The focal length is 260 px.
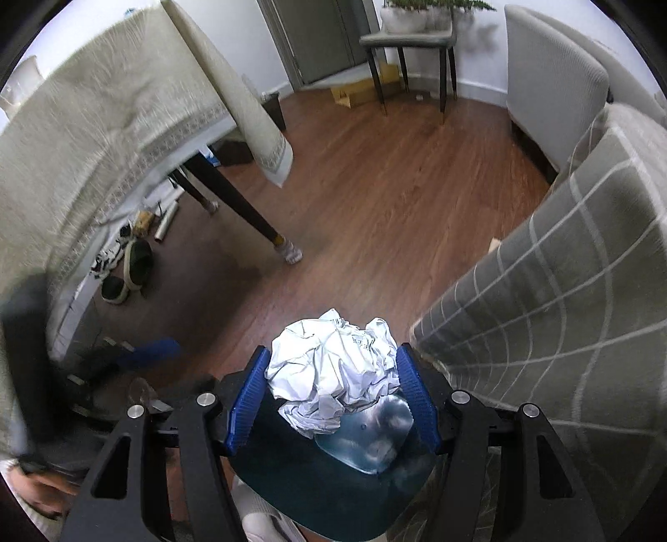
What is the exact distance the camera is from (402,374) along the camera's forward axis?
10.2cm

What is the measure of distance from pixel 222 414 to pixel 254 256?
759 mm

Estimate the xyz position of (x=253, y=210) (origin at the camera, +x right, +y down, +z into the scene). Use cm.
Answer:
(-18.8, -16.8, 57.0)

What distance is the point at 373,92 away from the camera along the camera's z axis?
1164 mm

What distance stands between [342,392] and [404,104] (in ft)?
4.88

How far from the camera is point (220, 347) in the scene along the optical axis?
0.65 meters

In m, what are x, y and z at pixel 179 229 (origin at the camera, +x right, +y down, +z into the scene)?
(-0.714, -0.241, 1.021)

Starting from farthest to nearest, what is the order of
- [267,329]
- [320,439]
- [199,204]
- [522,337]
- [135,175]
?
[199,204] → [267,329] → [320,439] → [135,175] → [522,337]

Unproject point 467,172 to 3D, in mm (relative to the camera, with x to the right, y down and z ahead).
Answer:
(468, -379, 750)

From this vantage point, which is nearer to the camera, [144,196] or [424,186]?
[144,196]

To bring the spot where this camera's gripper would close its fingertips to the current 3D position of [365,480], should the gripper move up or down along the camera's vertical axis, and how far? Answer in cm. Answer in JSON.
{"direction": "down", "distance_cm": 34.4}

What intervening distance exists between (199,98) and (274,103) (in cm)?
107.5

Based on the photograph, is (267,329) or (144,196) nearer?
(144,196)

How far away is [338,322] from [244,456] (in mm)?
277

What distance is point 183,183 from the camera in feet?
2.62

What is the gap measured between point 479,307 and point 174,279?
0.98 m

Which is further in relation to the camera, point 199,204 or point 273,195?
point 199,204

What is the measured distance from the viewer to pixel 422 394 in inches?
3.09

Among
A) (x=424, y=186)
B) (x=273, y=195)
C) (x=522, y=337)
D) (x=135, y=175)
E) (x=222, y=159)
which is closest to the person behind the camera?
(x=522, y=337)

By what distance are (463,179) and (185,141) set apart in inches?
31.91

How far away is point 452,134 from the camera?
0.89 m

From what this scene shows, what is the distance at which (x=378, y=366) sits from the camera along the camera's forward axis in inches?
4.34

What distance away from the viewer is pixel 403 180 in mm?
796

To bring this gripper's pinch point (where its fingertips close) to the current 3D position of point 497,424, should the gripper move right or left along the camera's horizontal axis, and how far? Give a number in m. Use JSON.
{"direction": "right", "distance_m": 0.050}

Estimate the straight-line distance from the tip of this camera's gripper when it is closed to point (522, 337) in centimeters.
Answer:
13.1

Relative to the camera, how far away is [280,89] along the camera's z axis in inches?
63.72

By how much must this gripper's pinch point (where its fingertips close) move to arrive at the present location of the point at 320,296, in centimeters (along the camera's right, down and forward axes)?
(-3.3, 0.2, 52.3)
